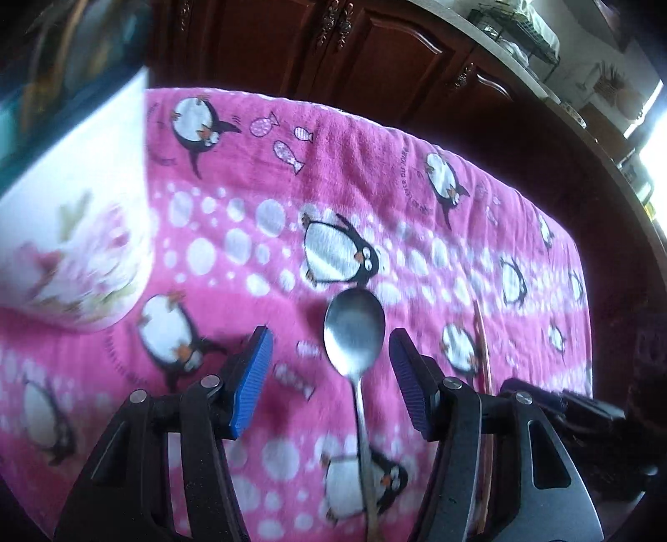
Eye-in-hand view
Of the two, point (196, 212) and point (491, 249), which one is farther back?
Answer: point (491, 249)
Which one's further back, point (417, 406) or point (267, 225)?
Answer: point (267, 225)
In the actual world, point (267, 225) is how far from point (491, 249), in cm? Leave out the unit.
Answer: 20.2
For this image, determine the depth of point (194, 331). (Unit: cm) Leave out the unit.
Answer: 11.8
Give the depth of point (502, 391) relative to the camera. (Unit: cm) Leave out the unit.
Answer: 13.0
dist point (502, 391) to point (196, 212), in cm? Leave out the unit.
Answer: 23.3
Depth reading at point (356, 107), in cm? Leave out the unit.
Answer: 69.3
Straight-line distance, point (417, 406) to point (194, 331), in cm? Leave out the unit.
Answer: 11.0
